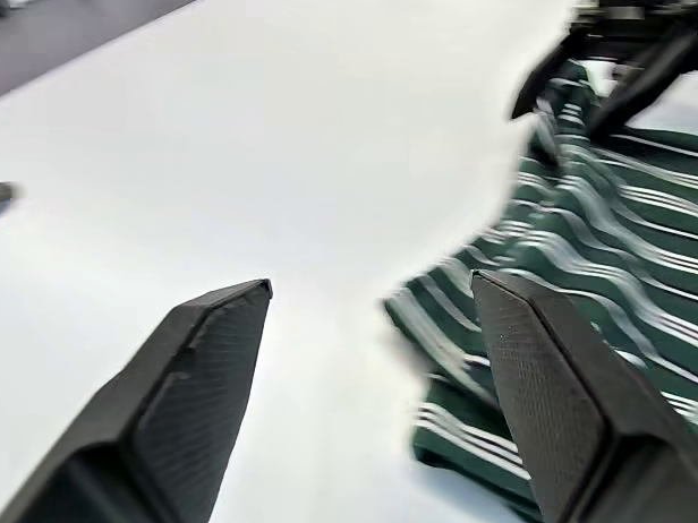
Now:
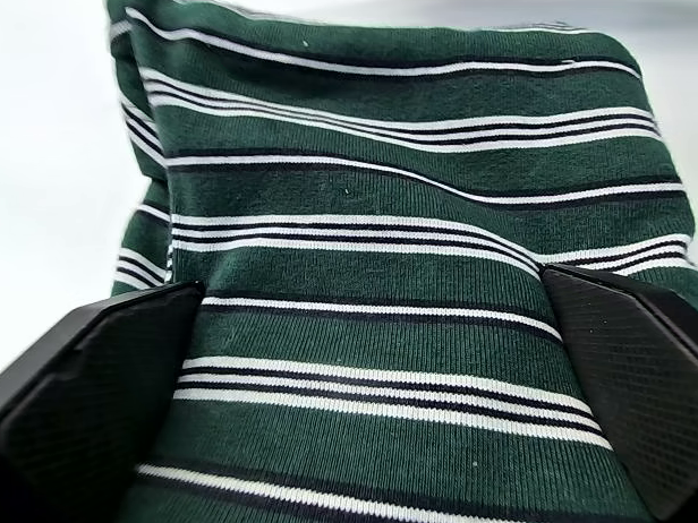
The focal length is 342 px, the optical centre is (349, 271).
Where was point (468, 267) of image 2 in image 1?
[612, 256]
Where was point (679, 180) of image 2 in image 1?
out of view
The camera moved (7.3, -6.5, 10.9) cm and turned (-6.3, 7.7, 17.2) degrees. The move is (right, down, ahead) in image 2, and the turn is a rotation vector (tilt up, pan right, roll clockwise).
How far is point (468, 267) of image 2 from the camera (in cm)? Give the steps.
Same point in image 1: (612, 256)
Lens distortion: small
Without the rotation = (612, 256) rotated by (6.3, -7.7, -17.2) degrees = (531, 155)
Disparity in y = 155 − 267 = -112 px
Pixels from centre = 155 − 271 = -116 px
Depth = (focal length × move down − pixels from centre × move ahead) ÷ disparity = (342 × (-6.5) − (-116) × 10.9) ÷ (-112) = (-2223 − (-1264.4)) ÷ (-112) = -958.6 ÷ (-112) = 8.6 cm
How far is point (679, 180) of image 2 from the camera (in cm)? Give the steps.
Same point in image 1: out of view, so can't triangulate
Depth ≈ 10.3 cm
